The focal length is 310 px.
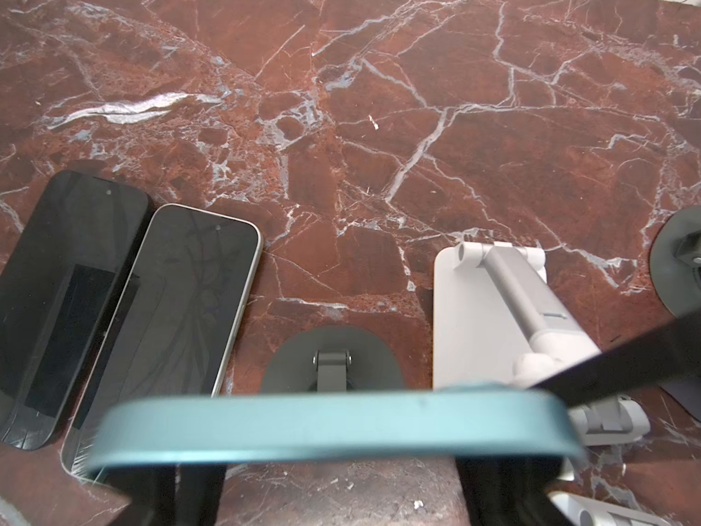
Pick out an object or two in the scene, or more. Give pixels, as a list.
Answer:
- upright phone (334, 426)

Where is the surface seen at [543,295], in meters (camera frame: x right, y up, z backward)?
(0.082, -0.013, -0.133)

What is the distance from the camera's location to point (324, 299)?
0.188 metres

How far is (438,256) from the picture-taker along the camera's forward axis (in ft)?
0.617

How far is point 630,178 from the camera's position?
212 millimetres

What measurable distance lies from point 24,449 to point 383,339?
204 millimetres

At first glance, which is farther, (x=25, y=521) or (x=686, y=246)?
(x=686, y=246)

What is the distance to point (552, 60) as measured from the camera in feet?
0.771

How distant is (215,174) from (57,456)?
0.175 metres

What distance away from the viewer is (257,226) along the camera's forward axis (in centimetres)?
20.0

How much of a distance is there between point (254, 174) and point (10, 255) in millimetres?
161

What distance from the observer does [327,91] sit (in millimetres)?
225

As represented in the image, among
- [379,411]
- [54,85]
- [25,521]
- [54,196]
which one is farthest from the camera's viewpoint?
[54,85]

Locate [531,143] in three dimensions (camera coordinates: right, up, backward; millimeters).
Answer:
(125, 78, -217)

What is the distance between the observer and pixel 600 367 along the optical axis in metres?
0.058

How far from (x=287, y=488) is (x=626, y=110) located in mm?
320

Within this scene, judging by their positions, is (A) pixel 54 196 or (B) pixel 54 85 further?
(B) pixel 54 85

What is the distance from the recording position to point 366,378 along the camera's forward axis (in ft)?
0.559
